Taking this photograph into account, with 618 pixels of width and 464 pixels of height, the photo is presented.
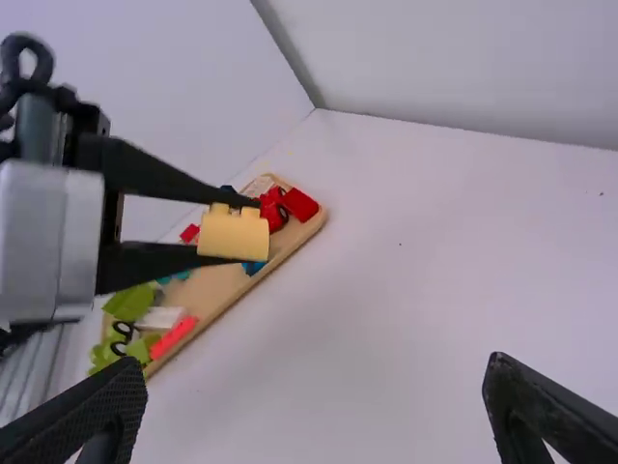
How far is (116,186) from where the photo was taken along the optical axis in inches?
6.24

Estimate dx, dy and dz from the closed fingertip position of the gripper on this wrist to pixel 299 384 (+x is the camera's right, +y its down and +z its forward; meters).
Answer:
(-0.010, 0.096, 0.240)

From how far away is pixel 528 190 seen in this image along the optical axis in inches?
13.90

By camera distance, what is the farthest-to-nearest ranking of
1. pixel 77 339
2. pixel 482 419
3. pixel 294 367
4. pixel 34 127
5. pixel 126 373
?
pixel 77 339
pixel 294 367
pixel 482 419
pixel 34 127
pixel 126 373

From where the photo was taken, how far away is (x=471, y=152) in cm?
44.0

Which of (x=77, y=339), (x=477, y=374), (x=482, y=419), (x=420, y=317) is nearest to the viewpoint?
(x=482, y=419)

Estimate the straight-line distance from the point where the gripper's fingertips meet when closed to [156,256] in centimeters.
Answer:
10.6

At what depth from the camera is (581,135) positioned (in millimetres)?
375

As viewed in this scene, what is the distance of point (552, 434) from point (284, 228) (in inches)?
18.86

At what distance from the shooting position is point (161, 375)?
454 mm

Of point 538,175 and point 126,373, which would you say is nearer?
point 126,373

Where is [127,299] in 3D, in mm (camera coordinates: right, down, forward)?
(-261, 90, 540)

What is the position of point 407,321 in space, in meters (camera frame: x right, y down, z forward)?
(0.083, 0.072, 0.322)

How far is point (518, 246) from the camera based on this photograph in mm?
315

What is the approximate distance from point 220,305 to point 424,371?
0.27 meters

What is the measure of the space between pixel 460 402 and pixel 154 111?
2.205ft

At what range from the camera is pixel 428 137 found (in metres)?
0.52

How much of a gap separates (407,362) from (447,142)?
30.4cm

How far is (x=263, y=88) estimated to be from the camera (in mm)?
773

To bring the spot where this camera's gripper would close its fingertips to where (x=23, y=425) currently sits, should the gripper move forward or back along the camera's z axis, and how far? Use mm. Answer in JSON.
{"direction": "back", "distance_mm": 33}

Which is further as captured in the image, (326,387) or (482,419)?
(326,387)

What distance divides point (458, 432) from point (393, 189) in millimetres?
294

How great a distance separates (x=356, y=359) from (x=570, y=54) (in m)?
0.33

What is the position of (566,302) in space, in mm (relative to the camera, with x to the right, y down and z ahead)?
(179, 46, 262)

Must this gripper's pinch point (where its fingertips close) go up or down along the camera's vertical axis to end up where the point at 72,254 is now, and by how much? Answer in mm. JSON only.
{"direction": "up", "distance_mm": 28}

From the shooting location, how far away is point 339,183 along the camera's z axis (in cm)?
55.4

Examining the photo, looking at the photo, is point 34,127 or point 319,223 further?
point 319,223
